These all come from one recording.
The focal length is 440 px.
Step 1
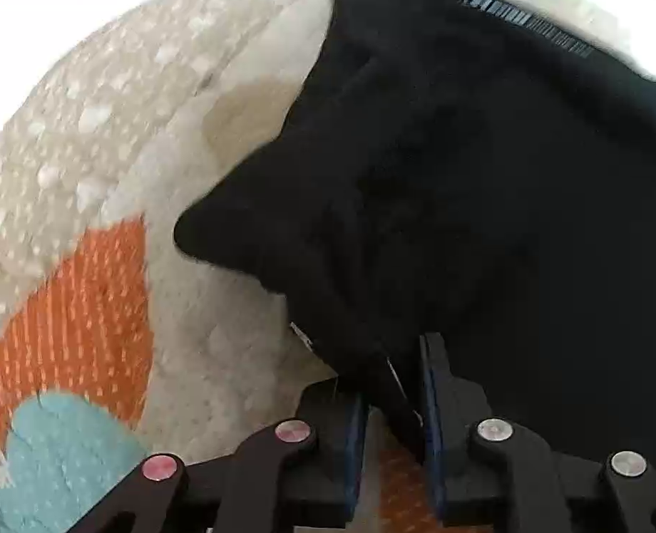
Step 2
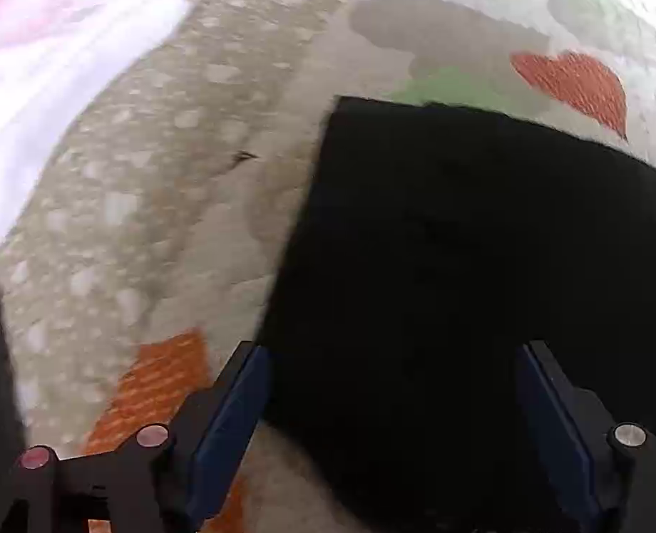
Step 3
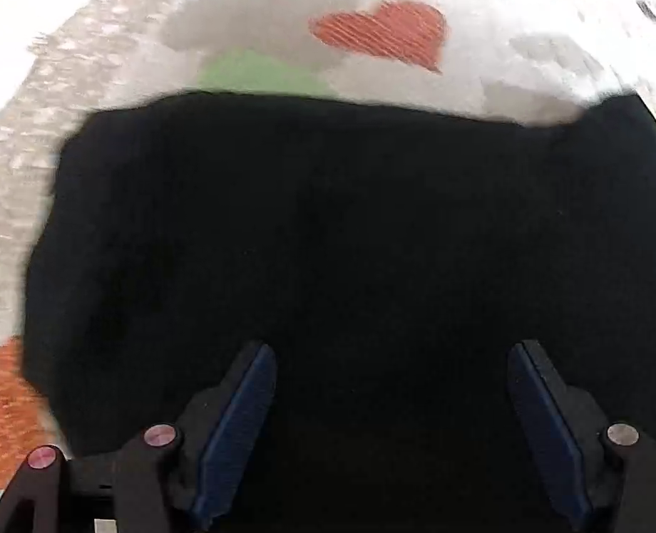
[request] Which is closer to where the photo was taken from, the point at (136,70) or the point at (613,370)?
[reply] point at (613,370)
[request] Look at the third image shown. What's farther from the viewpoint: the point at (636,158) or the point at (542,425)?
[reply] point at (636,158)
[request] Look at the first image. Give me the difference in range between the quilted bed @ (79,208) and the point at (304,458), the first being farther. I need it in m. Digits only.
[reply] 0.08
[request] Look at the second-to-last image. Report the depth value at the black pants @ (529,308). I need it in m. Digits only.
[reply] 0.14
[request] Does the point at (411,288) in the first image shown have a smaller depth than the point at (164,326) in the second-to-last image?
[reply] yes
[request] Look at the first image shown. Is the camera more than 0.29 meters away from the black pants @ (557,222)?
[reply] no
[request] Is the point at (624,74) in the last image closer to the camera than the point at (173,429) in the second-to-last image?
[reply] no
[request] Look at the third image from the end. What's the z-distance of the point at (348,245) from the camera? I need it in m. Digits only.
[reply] 0.13
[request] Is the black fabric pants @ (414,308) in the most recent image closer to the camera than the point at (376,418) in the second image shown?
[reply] no
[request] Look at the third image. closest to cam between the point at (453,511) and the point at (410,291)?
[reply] point at (453,511)
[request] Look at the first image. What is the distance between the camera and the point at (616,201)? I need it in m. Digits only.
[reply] 0.16
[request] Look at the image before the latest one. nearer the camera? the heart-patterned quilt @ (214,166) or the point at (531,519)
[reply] point at (531,519)
